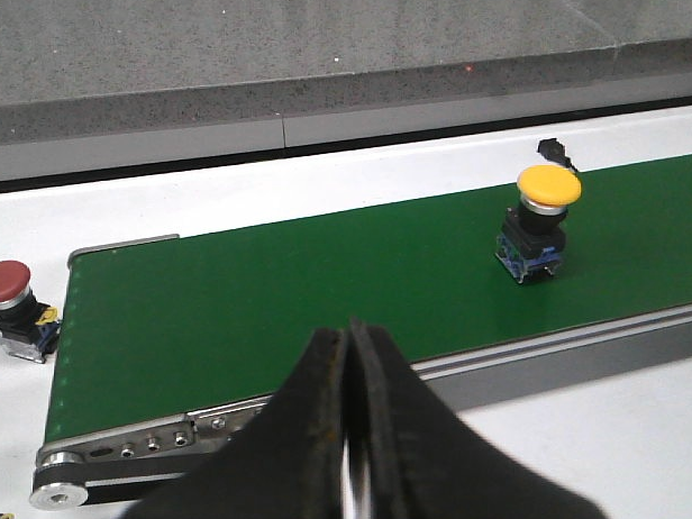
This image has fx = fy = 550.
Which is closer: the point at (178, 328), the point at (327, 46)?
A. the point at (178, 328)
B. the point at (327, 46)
A
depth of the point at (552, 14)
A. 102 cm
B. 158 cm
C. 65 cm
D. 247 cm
C
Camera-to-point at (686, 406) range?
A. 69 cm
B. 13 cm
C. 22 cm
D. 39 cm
D
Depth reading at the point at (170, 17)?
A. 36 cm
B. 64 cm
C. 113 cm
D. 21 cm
B
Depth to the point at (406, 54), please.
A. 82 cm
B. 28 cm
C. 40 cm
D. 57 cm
D
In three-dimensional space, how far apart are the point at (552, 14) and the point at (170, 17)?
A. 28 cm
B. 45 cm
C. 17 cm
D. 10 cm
B
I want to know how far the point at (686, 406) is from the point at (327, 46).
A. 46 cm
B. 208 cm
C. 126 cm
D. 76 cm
A
